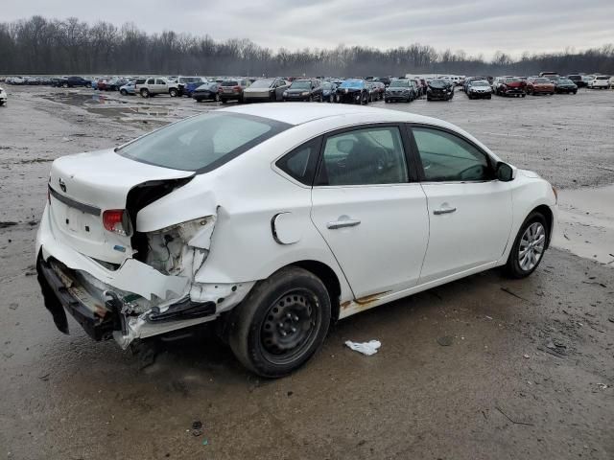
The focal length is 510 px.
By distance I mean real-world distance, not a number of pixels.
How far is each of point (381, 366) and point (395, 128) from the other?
179 cm

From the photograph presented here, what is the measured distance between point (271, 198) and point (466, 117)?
2506 cm

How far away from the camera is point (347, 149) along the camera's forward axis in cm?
361

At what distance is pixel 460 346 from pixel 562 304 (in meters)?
1.42

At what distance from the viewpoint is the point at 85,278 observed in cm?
323

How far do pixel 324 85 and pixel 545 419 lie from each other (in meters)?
35.3

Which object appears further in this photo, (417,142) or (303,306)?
(417,142)

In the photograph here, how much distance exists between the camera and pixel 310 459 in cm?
267

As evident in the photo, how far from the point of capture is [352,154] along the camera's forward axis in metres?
3.64

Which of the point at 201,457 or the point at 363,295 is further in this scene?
the point at 363,295

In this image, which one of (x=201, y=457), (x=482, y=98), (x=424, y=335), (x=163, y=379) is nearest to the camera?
(x=201, y=457)

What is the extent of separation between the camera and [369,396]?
3207 millimetres

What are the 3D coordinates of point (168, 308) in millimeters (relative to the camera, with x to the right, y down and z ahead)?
(-773, 436, 2832)

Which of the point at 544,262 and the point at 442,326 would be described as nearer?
the point at 442,326

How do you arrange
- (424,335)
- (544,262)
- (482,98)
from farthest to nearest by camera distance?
(482,98), (544,262), (424,335)

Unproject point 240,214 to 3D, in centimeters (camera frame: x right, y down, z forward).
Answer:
(-38, -9, 293)

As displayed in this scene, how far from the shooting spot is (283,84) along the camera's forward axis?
36562 mm

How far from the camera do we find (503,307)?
4.54 metres

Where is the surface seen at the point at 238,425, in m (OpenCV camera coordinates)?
(-0.39, 1.13, 2.92)

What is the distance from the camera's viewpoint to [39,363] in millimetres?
3475

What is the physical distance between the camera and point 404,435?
287 cm

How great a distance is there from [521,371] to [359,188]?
1.70m

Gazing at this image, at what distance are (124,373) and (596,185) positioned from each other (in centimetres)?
960
